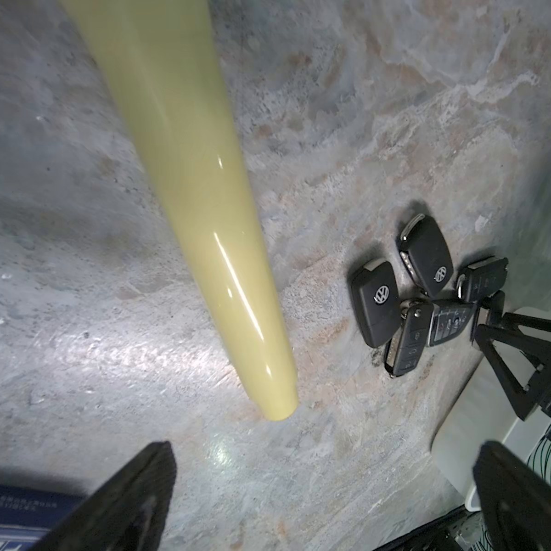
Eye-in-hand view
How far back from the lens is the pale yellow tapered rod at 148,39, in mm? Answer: Estimated at 86 millimeters.
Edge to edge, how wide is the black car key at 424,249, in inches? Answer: About 1.4 inches.
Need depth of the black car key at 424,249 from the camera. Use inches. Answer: Depth: 8.6 inches.
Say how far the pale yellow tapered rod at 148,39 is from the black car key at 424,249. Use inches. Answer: About 7.2 inches, straight-line.
